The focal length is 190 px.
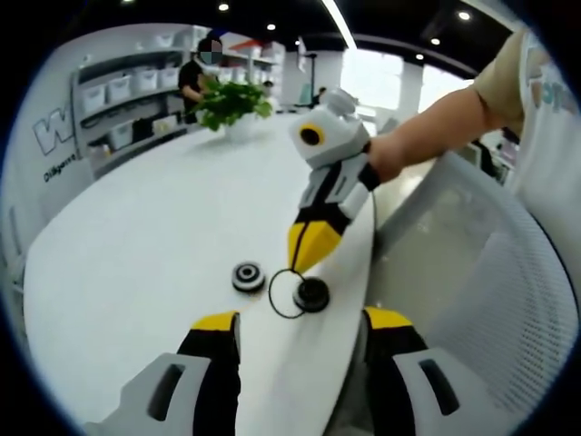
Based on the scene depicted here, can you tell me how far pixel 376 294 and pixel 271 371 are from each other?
0.605 ft

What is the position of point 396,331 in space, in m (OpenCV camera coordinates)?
(0.048, 0.053, 0.075)

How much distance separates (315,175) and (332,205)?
0.229 feet

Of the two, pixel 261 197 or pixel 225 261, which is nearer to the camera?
pixel 225 261

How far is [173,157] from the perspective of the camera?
66.5 cm

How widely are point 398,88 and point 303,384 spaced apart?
17.951 ft

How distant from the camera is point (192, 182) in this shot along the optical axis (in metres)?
0.47

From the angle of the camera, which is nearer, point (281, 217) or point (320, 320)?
point (320, 320)

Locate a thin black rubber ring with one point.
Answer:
(270, 289)

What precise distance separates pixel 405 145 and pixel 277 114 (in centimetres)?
172.0

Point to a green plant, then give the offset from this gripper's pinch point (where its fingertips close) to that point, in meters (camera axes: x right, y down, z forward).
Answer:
(231,101), offset (-0.265, -0.545, 0.514)

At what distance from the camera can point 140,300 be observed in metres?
0.19

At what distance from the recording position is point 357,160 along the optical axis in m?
0.18

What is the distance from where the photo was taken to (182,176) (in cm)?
49.9

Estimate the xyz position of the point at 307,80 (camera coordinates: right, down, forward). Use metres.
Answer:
(0.236, -3.393, 3.685)

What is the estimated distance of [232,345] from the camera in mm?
74

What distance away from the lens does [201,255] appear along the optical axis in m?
0.27

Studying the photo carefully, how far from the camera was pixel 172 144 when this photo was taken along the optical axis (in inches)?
34.00

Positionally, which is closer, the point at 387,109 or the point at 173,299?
the point at 173,299
